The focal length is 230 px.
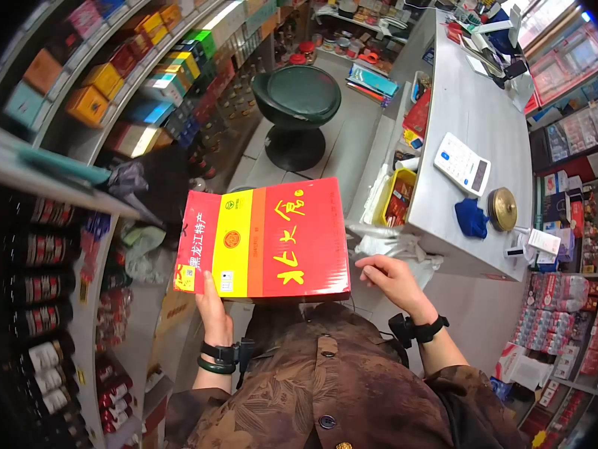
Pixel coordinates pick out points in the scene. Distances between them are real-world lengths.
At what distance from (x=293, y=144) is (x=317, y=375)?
1.33 m

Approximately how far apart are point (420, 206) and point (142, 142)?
28.64 inches

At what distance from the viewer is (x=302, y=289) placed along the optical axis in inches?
15.31

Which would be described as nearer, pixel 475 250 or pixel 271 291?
pixel 271 291

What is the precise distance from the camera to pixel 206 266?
0.44m

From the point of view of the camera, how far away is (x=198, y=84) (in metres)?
0.60

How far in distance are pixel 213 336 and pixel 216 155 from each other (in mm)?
1170

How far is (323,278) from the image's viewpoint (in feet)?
1.28

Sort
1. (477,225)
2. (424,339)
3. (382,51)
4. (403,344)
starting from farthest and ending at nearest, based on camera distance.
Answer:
(382,51) → (477,225) → (403,344) → (424,339)

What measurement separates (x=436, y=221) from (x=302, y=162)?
1.08 m

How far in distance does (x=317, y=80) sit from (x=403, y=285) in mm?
912

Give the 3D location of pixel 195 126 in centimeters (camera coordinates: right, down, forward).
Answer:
(-38.0, -35.4, 72.2)

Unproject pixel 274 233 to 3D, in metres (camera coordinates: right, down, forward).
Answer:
(-0.048, 0.018, 0.442)

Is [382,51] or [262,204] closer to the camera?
[262,204]

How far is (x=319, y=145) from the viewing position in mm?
1418

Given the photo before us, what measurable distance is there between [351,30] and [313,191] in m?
1.82

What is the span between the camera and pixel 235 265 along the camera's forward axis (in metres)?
0.43

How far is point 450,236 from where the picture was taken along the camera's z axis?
45.4 cm

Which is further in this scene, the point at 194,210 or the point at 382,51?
the point at 382,51

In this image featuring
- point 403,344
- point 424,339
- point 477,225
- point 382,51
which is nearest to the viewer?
point 424,339

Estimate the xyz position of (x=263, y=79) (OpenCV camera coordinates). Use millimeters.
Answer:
(-150, -593, 797)

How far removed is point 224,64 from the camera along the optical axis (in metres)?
0.67

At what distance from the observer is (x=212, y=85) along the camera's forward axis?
2.246ft
